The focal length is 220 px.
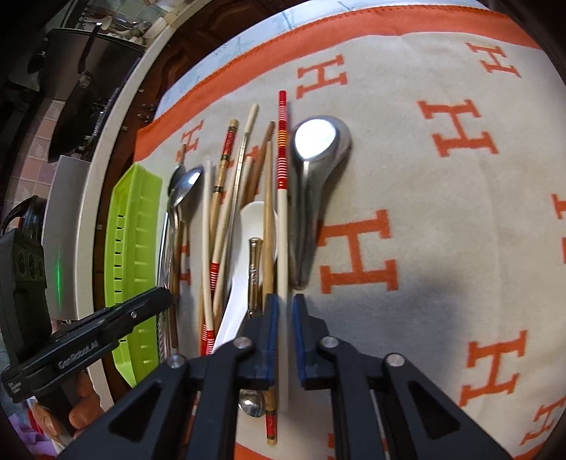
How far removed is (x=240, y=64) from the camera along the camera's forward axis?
204 millimetres

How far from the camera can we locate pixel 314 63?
0.147m

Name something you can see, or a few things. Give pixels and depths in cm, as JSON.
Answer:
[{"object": "metal soup spoon", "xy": [318, 142], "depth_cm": 11.6}, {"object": "red-banded chopstick", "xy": [282, 149], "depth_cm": 13.8}, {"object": "white ceramic spoon", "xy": [253, 216], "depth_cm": 14.4}]

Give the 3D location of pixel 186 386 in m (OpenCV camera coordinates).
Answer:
(-0.035, 0.051, 0.059)

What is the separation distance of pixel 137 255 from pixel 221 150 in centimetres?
15.7

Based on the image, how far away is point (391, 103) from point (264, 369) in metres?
0.168

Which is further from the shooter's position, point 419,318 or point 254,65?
point 254,65

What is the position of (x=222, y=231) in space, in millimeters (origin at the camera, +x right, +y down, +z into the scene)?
(-50, -10, 170)

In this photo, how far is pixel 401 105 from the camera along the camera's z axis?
4.24 inches

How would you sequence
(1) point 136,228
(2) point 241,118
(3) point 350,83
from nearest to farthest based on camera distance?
(3) point 350,83, (2) point 241,118, (1) point 136,228

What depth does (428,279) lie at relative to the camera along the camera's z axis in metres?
0.095

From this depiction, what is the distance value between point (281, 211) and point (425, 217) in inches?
3.33

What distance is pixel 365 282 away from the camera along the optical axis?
11.4 centimetres

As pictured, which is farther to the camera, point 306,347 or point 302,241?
point 302,241

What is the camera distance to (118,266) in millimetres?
274

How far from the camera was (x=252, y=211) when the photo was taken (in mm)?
144

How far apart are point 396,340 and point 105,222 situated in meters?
0.506

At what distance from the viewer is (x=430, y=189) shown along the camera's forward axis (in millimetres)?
98
